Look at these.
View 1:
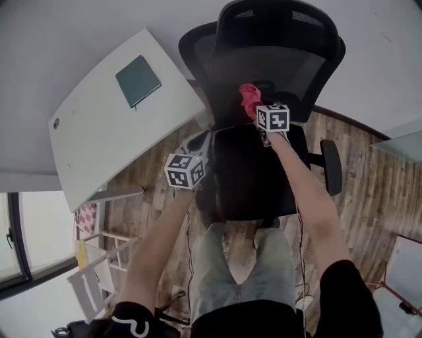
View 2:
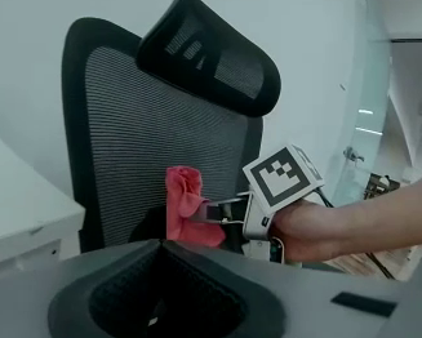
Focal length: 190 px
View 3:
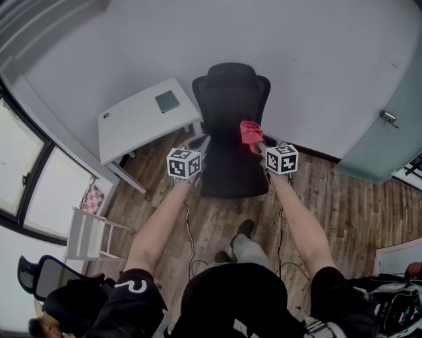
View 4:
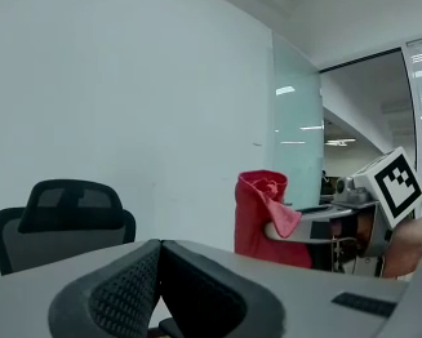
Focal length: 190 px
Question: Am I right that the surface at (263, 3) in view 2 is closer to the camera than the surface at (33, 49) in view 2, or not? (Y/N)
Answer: N

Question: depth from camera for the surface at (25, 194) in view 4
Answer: 62.4 cm

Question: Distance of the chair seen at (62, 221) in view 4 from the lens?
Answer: 50.1 cm

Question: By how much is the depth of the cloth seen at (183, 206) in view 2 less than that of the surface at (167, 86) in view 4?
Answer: 71.7 cm

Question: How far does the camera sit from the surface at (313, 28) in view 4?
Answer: 185.8 cm

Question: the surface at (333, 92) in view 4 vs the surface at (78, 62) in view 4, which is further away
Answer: the surface at (333, 92) in view 4

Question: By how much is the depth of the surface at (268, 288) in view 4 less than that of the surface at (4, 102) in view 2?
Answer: 26.0 cm

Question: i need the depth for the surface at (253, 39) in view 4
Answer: 144.4 cm

